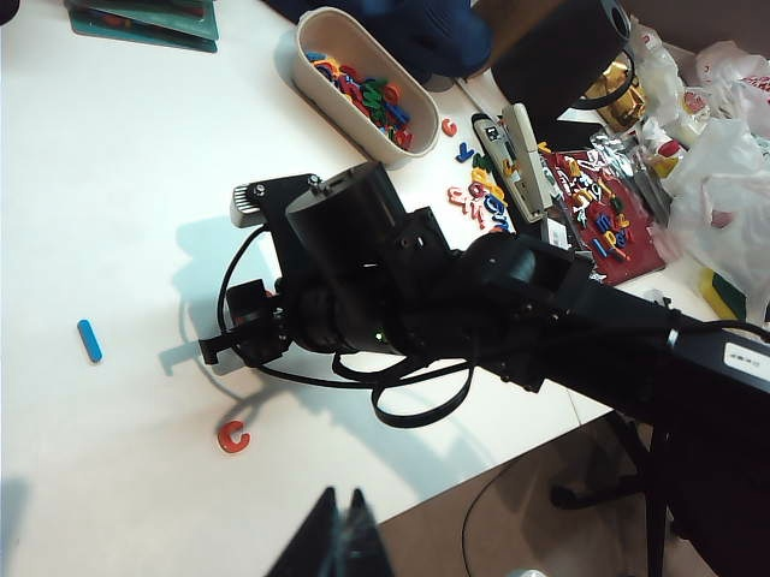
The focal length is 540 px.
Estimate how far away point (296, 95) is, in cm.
59.6
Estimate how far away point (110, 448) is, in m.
0.381
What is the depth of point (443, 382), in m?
0.572
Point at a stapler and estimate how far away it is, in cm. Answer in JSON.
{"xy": [523, 149], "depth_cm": 73.3}
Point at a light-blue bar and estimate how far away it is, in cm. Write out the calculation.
Pixel: (90, 340)
Opposite edges: (81, 320), (98, 361)
Span in pixels = √((98 - 81)² + (361 - 320)²) = 44 px
Actual span ≈ 3.2 cm
Depth = focal length · actual span / span in pixels = 540 · 3.2 / 44 = 39.3 cm
